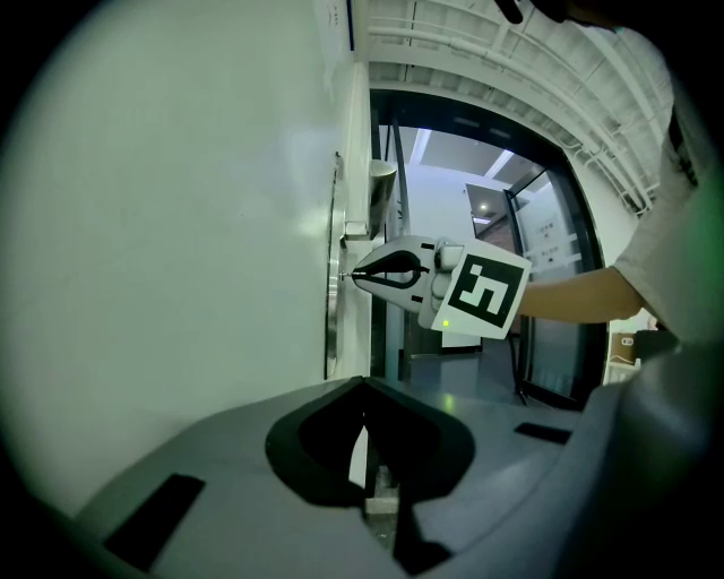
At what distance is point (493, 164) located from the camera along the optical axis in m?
2.99

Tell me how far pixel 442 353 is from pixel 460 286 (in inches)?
133.77

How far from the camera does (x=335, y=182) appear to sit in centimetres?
22.3

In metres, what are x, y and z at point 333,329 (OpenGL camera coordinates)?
(-0.034, -0.049, -0.204)

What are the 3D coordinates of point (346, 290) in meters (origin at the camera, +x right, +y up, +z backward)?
(-0.023, 0.000, -0.278)

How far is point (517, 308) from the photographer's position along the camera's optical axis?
11.2 centimetres

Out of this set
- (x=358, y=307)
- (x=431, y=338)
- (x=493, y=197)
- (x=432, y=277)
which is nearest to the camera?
(x=432, y=277)

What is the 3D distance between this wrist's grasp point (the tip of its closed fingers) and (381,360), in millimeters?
524

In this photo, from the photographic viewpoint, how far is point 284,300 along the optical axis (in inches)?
4.36

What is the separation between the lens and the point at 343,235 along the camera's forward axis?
225 millimetres

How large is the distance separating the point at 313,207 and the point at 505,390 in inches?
92.41

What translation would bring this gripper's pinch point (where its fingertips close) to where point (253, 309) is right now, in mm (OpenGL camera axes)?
(-58, 44, 37)

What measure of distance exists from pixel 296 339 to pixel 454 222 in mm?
4096

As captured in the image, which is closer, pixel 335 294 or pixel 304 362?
pixel 304 362

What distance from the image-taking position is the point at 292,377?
12.1 cm

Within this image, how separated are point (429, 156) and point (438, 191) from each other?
0.90 metres

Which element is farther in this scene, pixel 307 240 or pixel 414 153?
pixel 414 153

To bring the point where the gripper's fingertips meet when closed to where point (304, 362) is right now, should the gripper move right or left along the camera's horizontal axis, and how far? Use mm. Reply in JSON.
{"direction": "left", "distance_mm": 57}

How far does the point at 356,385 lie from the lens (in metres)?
0.10

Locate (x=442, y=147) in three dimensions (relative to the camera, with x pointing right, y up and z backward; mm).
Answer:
(1827, 3184, -2945)

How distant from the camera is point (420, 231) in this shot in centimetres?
329.1

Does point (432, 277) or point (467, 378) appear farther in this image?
point (467, 378)

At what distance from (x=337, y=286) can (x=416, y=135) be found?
435.7 centimetres

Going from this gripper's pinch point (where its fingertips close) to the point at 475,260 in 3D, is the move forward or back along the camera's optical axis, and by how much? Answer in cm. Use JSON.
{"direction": "forward", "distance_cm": 2.7}

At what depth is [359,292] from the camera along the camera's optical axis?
1.018 ft

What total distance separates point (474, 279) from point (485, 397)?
202.5cm

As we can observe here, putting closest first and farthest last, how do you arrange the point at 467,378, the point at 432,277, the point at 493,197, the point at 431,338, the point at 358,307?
1. the point at 432,277
2. the point at 358,307
3. the point at 467,378
4. the point at 431,338
5. the point at 493,197
